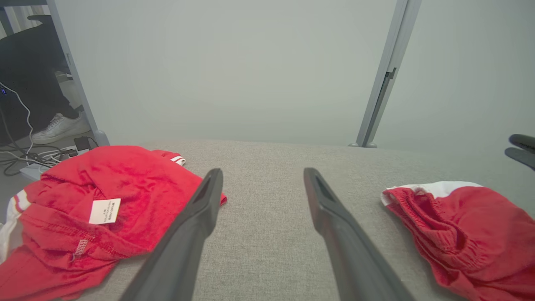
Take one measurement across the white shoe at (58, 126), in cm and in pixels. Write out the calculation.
Actual size ≈ 14.5 cm
Edge pixels: (55, 115), (62, 138)
Apparent size = √((62 − 55)² + (138 − 115)²) = 24 px
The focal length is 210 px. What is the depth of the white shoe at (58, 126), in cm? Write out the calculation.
Depth = focal length × actual size ÷ apparent size = 210 × 14.5 ÷ 24 = 126.9 cm
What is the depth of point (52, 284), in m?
0.16
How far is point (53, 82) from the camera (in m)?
1.16
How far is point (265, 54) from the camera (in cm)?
61.2
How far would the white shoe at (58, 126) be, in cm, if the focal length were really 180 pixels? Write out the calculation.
Depth = focal length × actual size ÷ apparent size = 180 × 14.5 ÷ 24 = 108.8 cm
